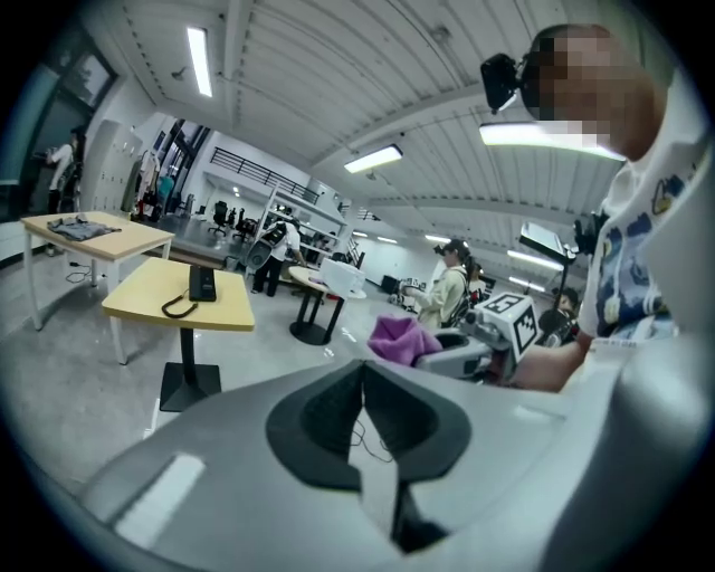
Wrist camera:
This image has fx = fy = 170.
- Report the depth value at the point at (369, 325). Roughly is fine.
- Roughly 10 feet.
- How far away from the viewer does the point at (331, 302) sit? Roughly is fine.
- Roughly 12 feet.
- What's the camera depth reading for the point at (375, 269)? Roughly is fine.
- Roughly 20 feet.
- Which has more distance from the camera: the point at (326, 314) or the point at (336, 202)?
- The point at (336, 202).
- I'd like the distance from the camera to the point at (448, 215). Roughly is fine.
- Roughly 11 feet.
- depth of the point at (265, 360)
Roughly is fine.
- Roughly 4 feet.
